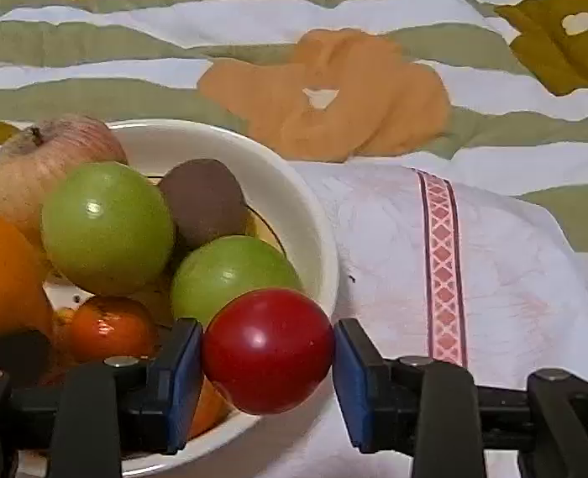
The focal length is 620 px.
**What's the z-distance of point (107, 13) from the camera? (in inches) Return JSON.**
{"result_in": 31.5}

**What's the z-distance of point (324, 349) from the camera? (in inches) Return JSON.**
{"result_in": 5.4}

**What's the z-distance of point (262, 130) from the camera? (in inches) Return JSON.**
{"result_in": 25.3}

